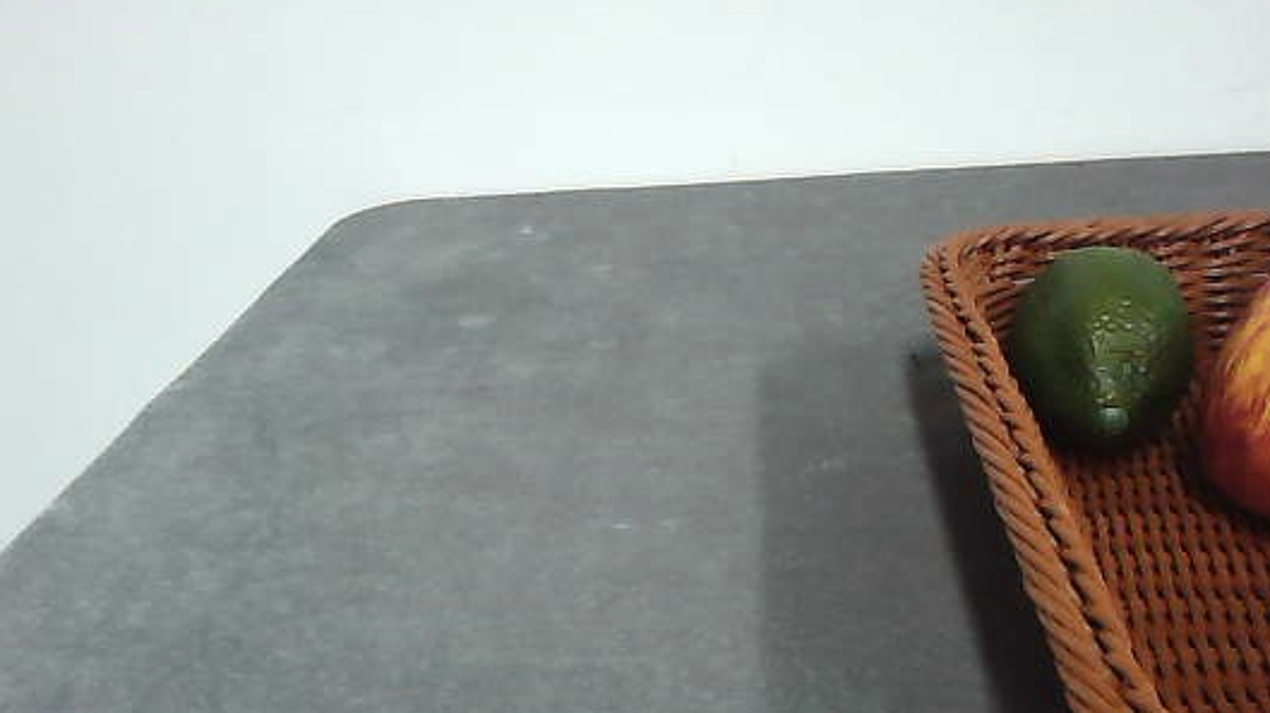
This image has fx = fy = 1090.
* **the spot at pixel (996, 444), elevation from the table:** 2.3in
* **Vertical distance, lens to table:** 8.1in
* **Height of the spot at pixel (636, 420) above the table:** 0.0in
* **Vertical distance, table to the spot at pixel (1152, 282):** 2.6in
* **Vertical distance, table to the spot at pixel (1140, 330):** 2.2in
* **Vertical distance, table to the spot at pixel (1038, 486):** 2.3in
